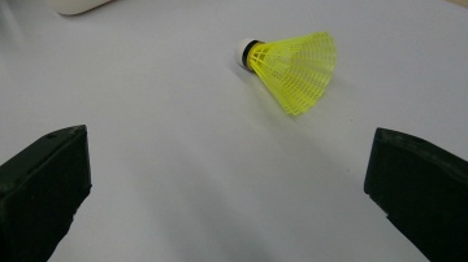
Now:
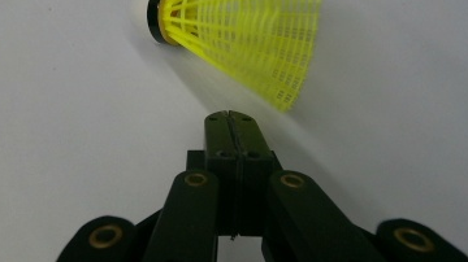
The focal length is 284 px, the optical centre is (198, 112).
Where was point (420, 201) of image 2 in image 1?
[399, 109]
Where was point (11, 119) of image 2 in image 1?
[177, 86]
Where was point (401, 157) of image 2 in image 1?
[387, 94]
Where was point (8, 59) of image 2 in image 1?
[169, 60]
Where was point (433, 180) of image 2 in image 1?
[403, 101]
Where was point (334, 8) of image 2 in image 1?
[342, 40]
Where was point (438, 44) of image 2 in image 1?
[394, 53]
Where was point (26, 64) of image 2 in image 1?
[180, 62]
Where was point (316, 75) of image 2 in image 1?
[339, 65]
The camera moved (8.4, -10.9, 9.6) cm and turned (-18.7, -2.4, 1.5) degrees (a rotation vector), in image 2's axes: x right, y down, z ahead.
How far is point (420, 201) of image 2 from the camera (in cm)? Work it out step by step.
Same point in image 1: (399, 109)
Lens distortion: small
Without the rotation = (399, 109) rotated by (18.7, 2.4, -1.5) degrees = (430, 5)
Shift in y = 5 - 201 = -196 px
Pixels from centre = 5 - 112 = -107 px
Depth = (focal length * move down - pixels from centre * move ahead) / shift = (284 * (-10.9) - (-107) * 9.6) / (-196) = (-3095.6 - (-1027.2)) / (-196) = -2068.4 / (-196) = 10.6 cm
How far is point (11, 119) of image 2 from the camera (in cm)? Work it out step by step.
Same point in image 1: (177, 86)
Lens distortion: small
Without the rotation = (177, 86) rotated by (18.7, 2.4, -1.5) degrees = (186, -13)
Shift in x = 186 - 11 = 175 px
Pixels from centre = 186 - 198 = -12 px
Depth = (focal length * move right - pixels from centre * move ahead) / shift = (284 * 8.4 - (-12) * 9.6) / 175 = (2385.6 - (-115.2)) / 175 = 2500.8 / 175 = 14.3 cm
